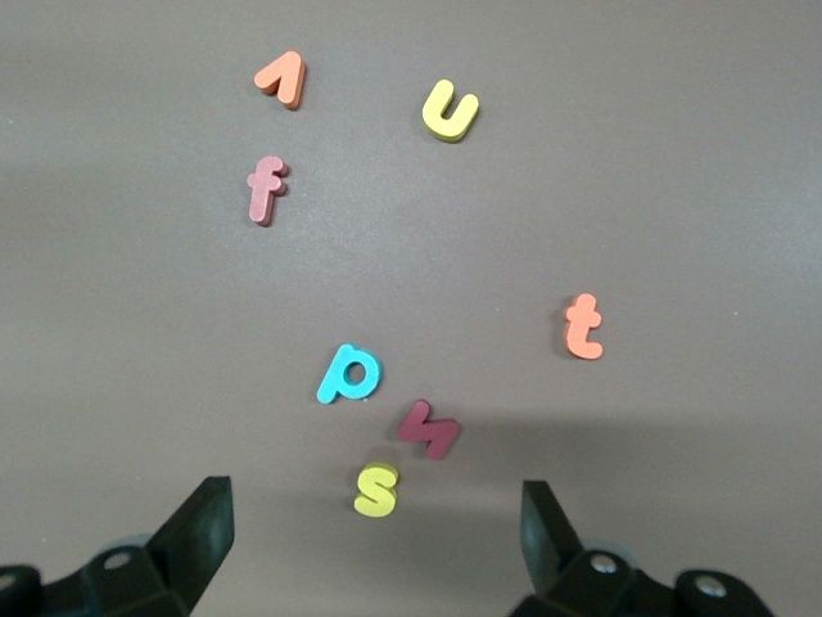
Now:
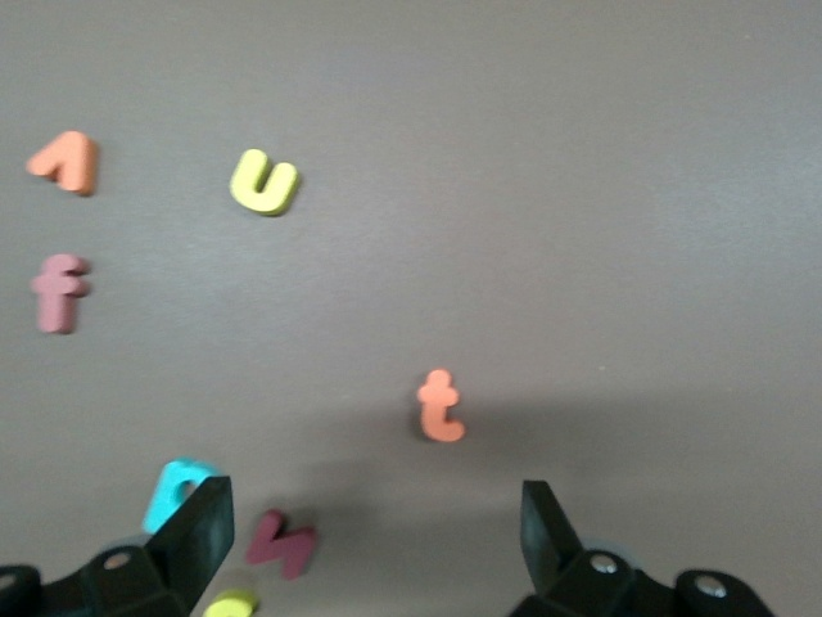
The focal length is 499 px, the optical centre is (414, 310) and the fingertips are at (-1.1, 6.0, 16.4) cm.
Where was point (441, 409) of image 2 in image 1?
[584, 329]
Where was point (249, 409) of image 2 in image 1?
[413, 309]
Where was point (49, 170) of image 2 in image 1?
[269, 84]
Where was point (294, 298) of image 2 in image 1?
[462, 217]
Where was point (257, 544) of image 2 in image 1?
[407, 425]
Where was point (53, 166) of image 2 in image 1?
[273, 81]
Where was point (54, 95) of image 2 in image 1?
[278, 20]
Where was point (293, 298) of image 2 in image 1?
[461, 217]
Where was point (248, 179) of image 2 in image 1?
[438, 106]
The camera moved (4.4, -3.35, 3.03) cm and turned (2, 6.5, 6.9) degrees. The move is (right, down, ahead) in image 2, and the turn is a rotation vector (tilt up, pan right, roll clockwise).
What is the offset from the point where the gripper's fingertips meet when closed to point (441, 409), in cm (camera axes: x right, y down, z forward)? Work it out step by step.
In image 1: (584, 329)
Lens distortion: small
With the camera's turn undone = (584, 329) rotated by (-2, -6.5, -6.9) degrees = (525, 329)
Parallax in x = 525 − 441 = 84 px
Pixels from centre = 525 − 414 = 111 px
Depth = (focal length × move right − pixels from centre × move ahead) / parallax = (499 × 4.4 − 111 × 3.03) / 84 = (2195.6 − 336.33) / 84 = 1859.27 / 84 = 22.1 cm
Right of the camera = (x − centre x) × depth / focal length = (441 − 414) × 22.1 / 499 = 1.2 cm
Down from the camera = (y − centre y) × depth / focal length = (409 − 310) × 22.1 / 499 = 4.4 cm
From the fingertips = (right, down, depth) − fingertips = (1.2, 4.4, 22.1) − (-1.1, 6.0, 16.4) = (2.3, -1.6, 5.7) cm
Between the fingers? no
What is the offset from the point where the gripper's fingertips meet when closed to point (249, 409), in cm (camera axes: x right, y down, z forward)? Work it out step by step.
In image 1: (413, 309)
Lens distortion: small
With the camera's turn undone = (413, 309) rotated by (-2, -6.5, -6.9) degrees = (357, 330)
Parallax in x = 357 − 249 = 108 px
Pixels from centre = 357 − 414 = -57 px
Depth = (focal length × move right − pixels from centre × move ahead) / parallax = (499 × 4.4 − (-57) × 3.03) / 108 = (2195.6 − (-172.71)) / 108 = 2368.31 / 108 = 21.9 cm
Right of the camera = (x − centre x) × depth / focal length = (249 − 414) × 21.9 / 499 = -7.2 cm
Down from the camera = (y − centre y) × depth / focal length = (409 − 310) × 21.9 / 499 = 4.3 cm
From the fingertips = (right, down, depth) − fingertips = (-7.2, 4.3, 21.9) − (-1.1, 6.0, 16.4) = (-6.1, -1.7, 5.5) cm
Between the fingers? no
